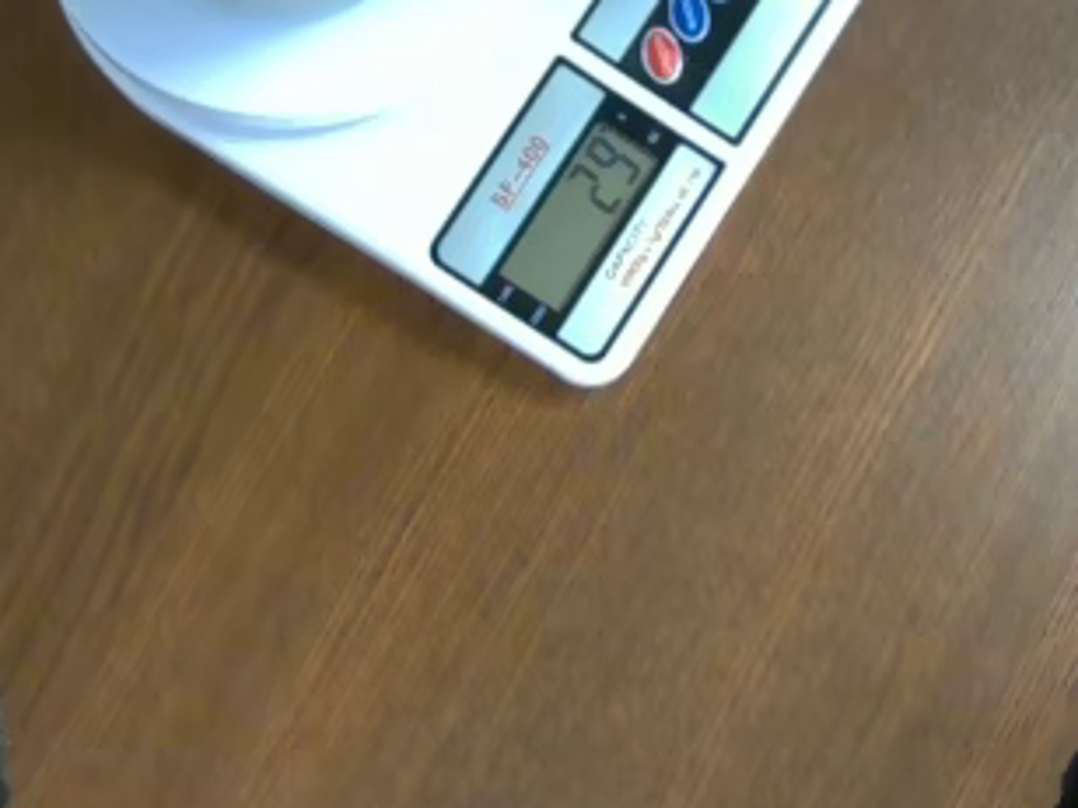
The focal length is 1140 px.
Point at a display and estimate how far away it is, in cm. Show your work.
Position in the image: (610, 166)
Endpoints: (528, 294), (629, 139)
Span in the image = √((629 − 528)² + (294 − 139)²) = 185 px
Real span ≈ 5.2 cm
Distance = focal length × real span ÷ span in the image = 1140 × 5.2 ÷ 185 = 32.0 cm
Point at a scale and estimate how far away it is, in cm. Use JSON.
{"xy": [519, 120], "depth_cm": 31.3}
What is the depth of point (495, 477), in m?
0.32
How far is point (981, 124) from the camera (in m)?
0.33
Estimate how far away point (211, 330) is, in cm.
32.9
